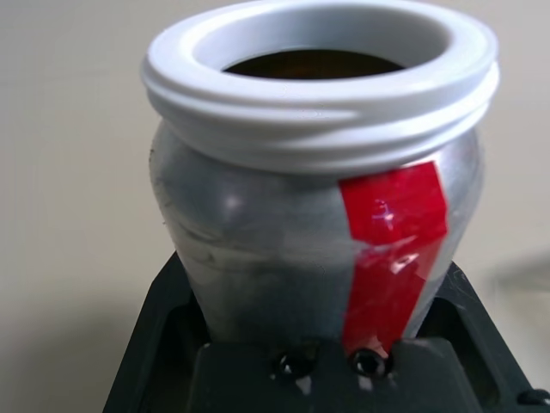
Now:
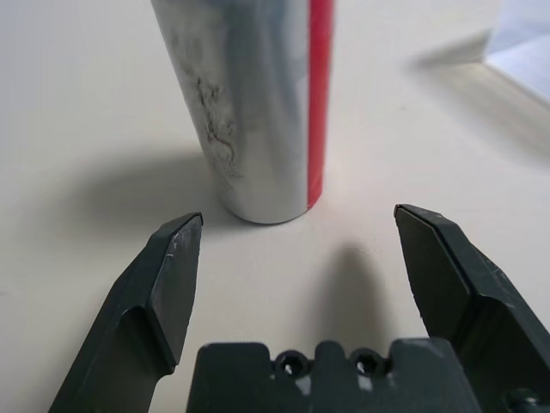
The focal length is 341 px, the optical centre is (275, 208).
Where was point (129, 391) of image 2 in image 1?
on the gripper
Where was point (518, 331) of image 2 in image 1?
on the gripper
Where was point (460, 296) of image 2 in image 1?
on the gripper
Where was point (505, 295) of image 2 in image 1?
on the gripper
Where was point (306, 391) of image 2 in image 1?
on the gripper
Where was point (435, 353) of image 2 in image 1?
on the gripper
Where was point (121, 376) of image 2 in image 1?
on the gripper
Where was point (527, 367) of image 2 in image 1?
on the gripper
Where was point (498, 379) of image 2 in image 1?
on the gripper
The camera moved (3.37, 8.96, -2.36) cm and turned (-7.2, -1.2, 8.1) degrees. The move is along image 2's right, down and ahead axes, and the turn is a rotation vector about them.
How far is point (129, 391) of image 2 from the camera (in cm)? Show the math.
Same point in image 1: it moves with the camera, so can't triangulate
Depth by eye ≈ 7.8 cm
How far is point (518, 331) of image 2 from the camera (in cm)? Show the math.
Same point in image 1: it moves with the camera, so can't triangulate
Depth by eye ≈ 6.8 cm
